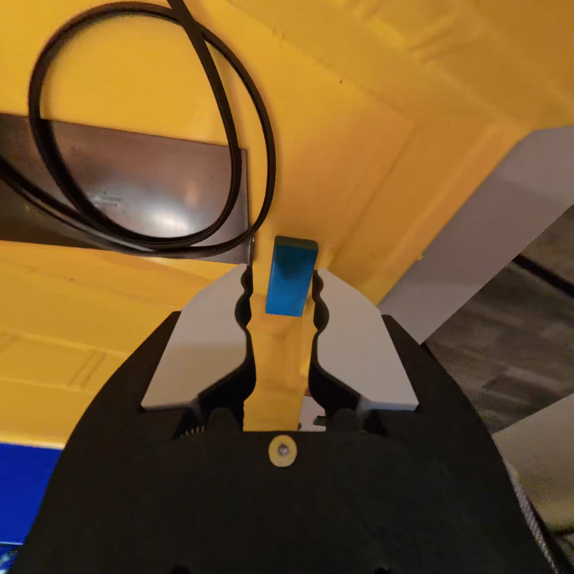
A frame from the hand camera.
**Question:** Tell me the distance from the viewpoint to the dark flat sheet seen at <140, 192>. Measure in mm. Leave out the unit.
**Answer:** 143

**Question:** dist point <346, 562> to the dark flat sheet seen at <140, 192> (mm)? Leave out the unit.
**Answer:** 174

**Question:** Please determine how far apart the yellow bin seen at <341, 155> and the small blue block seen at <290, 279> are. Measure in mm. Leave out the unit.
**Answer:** 82

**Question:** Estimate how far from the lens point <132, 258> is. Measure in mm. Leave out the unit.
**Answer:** 171

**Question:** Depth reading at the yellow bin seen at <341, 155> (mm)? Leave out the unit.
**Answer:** 138

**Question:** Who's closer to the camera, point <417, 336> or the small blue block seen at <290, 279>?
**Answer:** small blue block seen at <290, 279>

